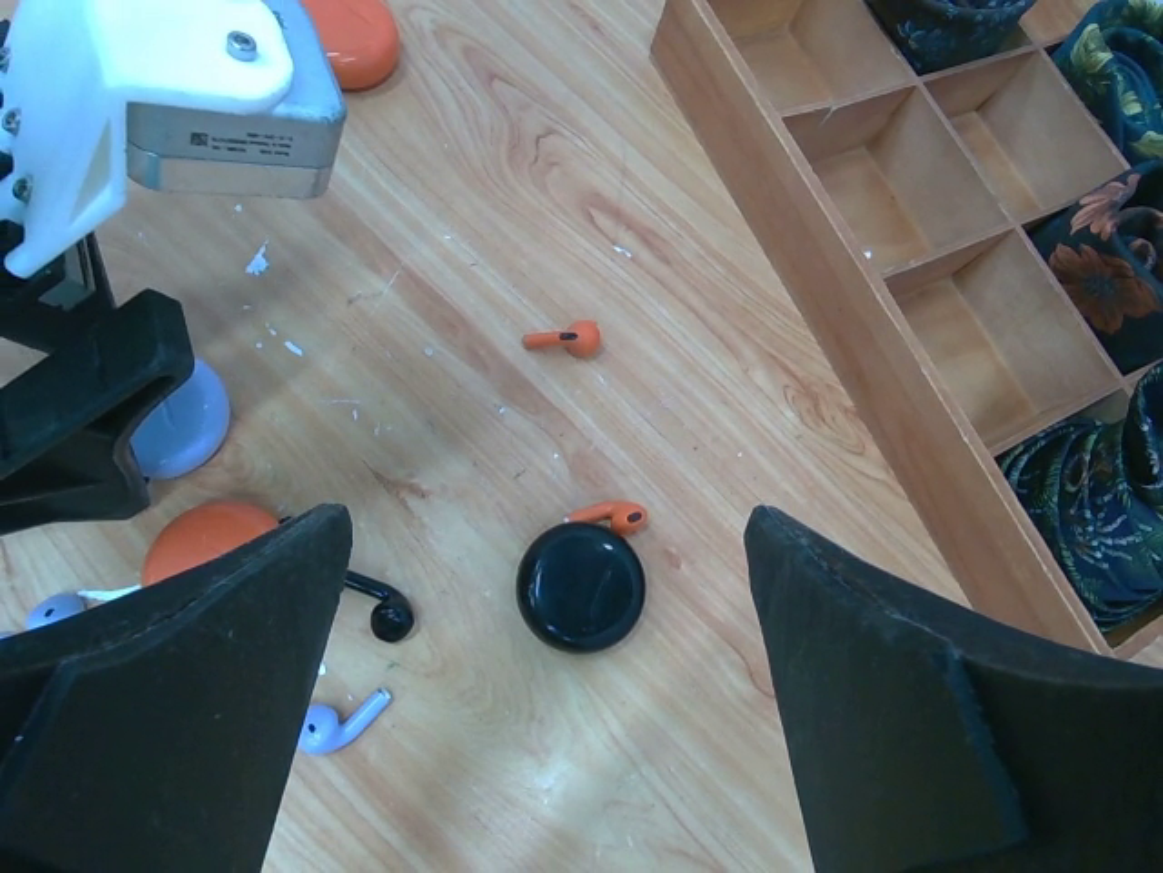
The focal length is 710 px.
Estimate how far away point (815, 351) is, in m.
0.335
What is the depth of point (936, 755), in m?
0.073
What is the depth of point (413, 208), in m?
0.318
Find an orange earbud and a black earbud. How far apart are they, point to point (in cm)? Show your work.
Orange earbud: pixel (578, 337), depth: about 30.0 cm
Black earbud: pixel (393, 619), depth: about 25.4 cm
Offset across the image: about 12.6 cm
Depth offset = 30.0 - 25.4 = 4.6 cm
Total distance = sqrt(offset across the image^2 + depth offset^2) = sqrt(12.6^2 + 4.6^2) = 13.4 cm
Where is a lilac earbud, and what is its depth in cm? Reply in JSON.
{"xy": [320, 737], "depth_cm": 23.6}
